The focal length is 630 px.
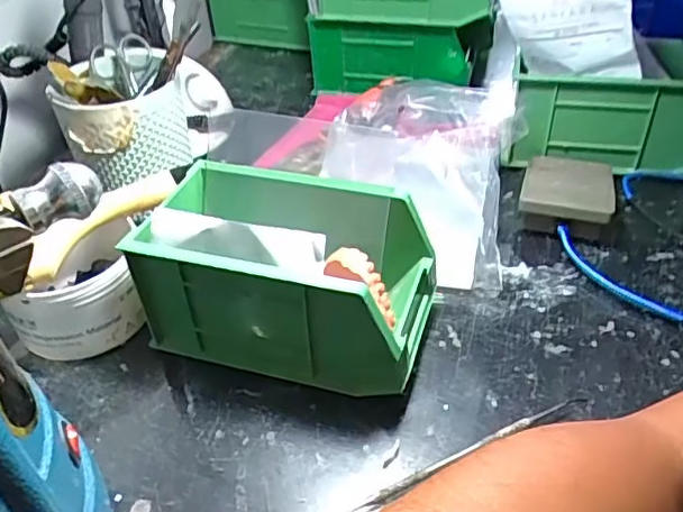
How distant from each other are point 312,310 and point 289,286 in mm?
21

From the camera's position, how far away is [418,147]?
515 millimetres

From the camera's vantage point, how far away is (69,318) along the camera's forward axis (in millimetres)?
381

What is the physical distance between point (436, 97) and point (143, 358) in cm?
29.5

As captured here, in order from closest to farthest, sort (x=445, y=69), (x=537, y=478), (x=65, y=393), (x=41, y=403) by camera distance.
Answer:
(x=537, y=478)
(x=41, y=403)
(x=65, y=393)
(x=445, y=69)

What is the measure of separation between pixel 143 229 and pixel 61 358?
11.2cm

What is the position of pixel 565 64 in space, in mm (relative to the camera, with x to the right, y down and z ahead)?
(197, -168, 553)

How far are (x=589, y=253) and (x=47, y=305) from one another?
14.94 inches

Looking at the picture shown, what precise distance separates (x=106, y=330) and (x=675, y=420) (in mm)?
318

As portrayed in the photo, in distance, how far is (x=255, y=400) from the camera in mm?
376

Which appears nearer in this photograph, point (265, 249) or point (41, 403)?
point (41, 403)

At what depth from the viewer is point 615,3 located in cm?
52.4

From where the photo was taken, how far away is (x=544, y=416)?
36.0 centimetres

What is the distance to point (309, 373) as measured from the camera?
14.89 inches

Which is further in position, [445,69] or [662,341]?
[445,69]

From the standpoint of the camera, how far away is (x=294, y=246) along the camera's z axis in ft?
1.137

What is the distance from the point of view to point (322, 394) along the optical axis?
37.6 cm

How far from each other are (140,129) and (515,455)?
36.3cm

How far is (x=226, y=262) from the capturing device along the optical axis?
0.342m

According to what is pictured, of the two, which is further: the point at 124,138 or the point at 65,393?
the point at 124,138

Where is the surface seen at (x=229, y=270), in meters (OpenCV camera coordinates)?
(-0.060, 0.008, 0.341)

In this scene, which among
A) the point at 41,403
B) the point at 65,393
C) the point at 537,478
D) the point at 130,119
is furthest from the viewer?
the point at 130,119

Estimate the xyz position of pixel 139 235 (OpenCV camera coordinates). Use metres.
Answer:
(-0.116, -0.012, 0.363)
